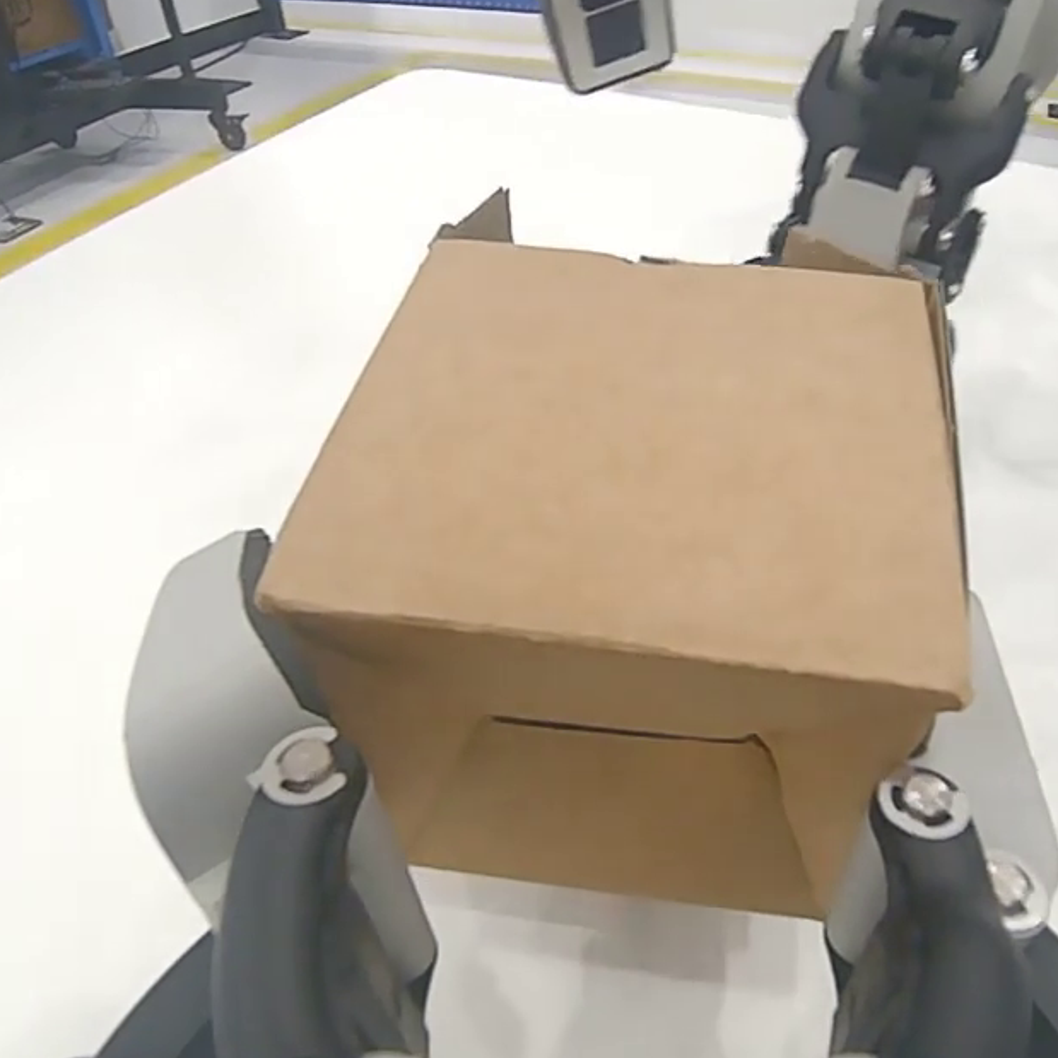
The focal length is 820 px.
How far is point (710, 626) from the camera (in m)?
0.091
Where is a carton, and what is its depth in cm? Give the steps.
Location: (628, 479)
Endpoints: (274, 542), (968, 608)
Span in pixels = √((968 − 274)² + (608 − 542)²) = 697 px
Physical span ≈ 8.2 cm
Distance = focal length × physical span ÷ span in pixels = 820 × 8.2 ÷ 697 = 9.6 cm
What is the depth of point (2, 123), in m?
1.927
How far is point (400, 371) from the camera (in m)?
0.118
